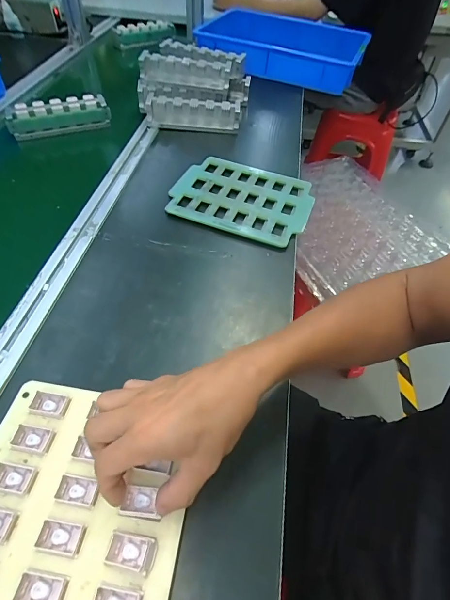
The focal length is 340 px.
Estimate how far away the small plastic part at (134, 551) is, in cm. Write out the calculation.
Endpoints: (109, 545), (154, 559)
Physical size ~ 3.5 cm
Apparent size = sqrt((154 - 109)**2 + (559 - 545)**2) = 47 px
Distance = focal length * physical size / apparent size = 340 * 3.5 / 47 = 25.3 cm
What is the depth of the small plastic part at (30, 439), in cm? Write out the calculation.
Endpoints: (14, 435), (51, 443)
Physical size ~ 3.4 cm
Apparent size = sqrt((51 - 14)**2 + (443 - 435)**2) = 38 px
Distance = focal length * physical size / apparent size = 340 * 3.4 / 38 = 30.4 cm
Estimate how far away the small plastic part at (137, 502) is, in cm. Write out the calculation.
Endpoints: (118, 511), (156, 511)
Physical size ~ 3.1 cm
Apparent size = 156 - 118 = 38 px
Distance = focal length * physical size / apparent size = 340 * 3.1 / 38 = 27.7 cm
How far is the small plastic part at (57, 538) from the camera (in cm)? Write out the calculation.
Endpoints: (40, 532), (81, 542)
Physical size ~ 3.3 cm
Apparent size = sqrt((81 - 40)**2 + (542 - 532)**2) = 42 px
Distance = focal length * physical size / apparent size = 340 * 3.3 / 42 = 26.7 cm
